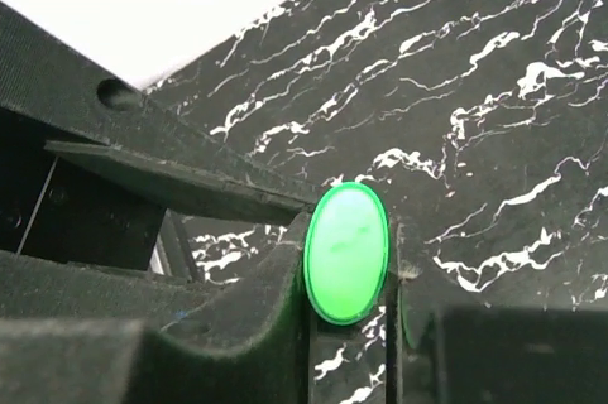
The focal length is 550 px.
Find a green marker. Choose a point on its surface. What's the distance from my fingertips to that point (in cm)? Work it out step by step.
Where the fingertips would meet: at (354, 227), depth ≈ 14.9 cm
Green marker: at (348, 241), depth ≈ 11.1 cm
Ahead = object depth - fingertip depth = 11.1 - 14.9 = -3.8 cm
Right of the fingertips ≈ 0.1 cm
Down from the fingertips ≈ -0.2 cm
Straight-line distance = √(ahead² + right² + down²) = √((-3.8)² + 0.1² + (-0.2)²) = 3.8 cm
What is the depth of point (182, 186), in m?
0.14
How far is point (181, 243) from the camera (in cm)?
52.4
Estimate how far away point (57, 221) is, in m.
0.14
